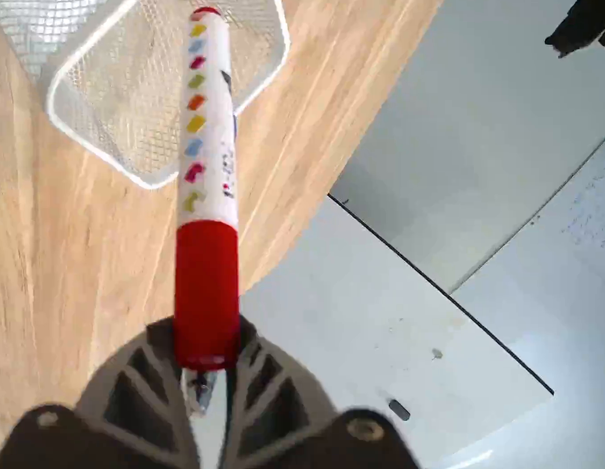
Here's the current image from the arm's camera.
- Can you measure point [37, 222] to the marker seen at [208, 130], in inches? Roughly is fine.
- 10 inches.
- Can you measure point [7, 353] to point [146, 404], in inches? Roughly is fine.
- 17 inches.
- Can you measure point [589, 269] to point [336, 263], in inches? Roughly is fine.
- 45 inches.
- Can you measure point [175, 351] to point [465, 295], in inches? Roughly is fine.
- 95 inches.
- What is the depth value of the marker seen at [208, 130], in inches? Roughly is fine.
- 5 inches.
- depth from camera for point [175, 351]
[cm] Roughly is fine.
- 10 centimeters.
